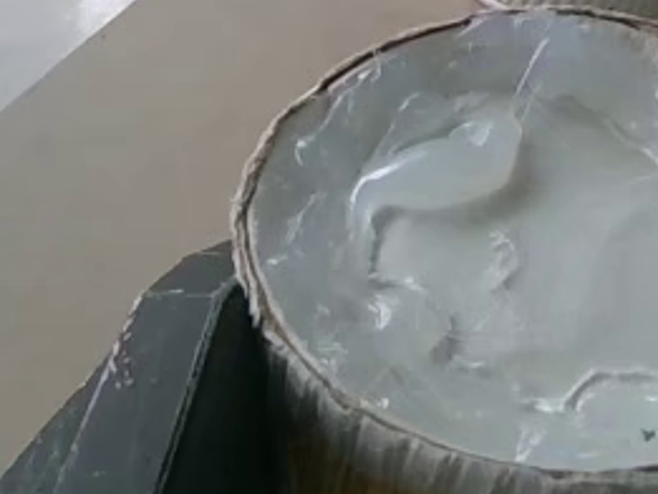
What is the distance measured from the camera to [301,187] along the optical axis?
0.094m

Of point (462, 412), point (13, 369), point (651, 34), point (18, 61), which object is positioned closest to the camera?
point (462, 412)

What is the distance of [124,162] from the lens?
8.38 inches

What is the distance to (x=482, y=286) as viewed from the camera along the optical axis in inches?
3.39

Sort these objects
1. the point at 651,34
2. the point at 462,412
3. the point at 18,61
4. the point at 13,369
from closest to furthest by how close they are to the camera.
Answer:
the point at 462,412, the point at 651,34, the point at 13,369, the point at 18,61

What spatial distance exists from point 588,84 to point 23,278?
12.4cm

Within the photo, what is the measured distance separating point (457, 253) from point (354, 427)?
0.82 inches

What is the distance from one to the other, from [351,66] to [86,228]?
0.360 feet

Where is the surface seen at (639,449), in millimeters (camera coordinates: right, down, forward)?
(23, 15, 72)

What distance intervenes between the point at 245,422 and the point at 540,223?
0.032 m

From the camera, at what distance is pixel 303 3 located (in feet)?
0.835

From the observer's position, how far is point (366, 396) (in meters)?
0.076

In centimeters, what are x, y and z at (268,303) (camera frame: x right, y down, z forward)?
(-0.5, 0.5, 8.4)

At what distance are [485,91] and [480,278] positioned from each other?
2.3 cm

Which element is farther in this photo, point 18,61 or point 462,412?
point 18,61

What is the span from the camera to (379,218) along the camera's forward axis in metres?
0.092

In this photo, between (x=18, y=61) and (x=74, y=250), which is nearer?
(x=74, y=250)

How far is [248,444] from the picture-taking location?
0.083 metres

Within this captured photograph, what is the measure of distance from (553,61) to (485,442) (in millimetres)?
45

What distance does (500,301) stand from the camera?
0.085 m

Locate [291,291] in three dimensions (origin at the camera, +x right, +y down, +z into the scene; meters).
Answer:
(-0.003, 0.004, 0.085)

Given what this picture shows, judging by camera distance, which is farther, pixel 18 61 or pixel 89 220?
pixel 18 61

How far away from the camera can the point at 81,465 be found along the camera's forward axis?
68mm
